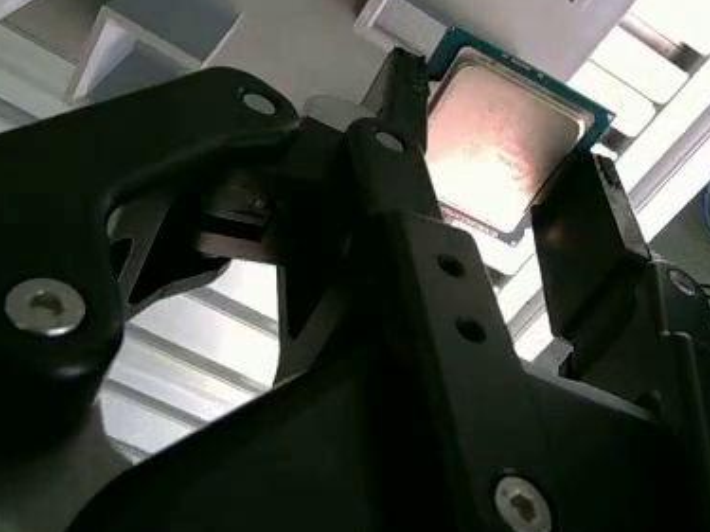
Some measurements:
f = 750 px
What distance separates the cpu located at (500, 146) from the camera, in cm? 14.8 centimetres
Depth-wise, which is further back, the surface at (239, 290) or the surface at (175, 470)? The surface at (239, 290)
is the surface at (398, 269) nearer to camera compared to the surface at (707, 317)
(yes/no) Yes
